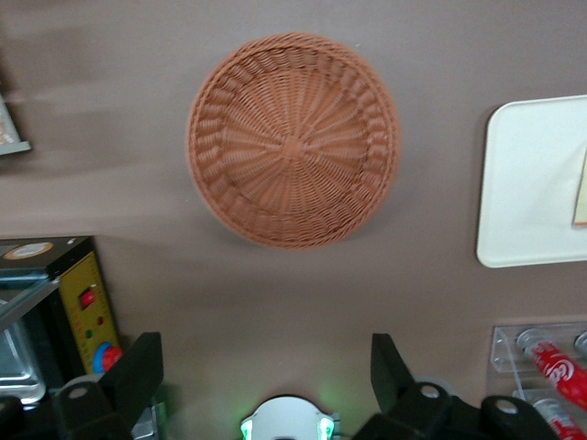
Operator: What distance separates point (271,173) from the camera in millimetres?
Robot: Approx. 542 mm
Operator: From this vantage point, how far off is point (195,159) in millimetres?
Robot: Approx. 494 mm
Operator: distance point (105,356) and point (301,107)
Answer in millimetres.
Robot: Approx. 515 mm
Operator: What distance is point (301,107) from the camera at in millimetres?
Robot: Approx. 506 mm
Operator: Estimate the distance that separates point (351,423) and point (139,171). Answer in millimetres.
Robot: Approx. 637 mm
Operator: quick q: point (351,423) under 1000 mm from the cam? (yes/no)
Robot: Yes
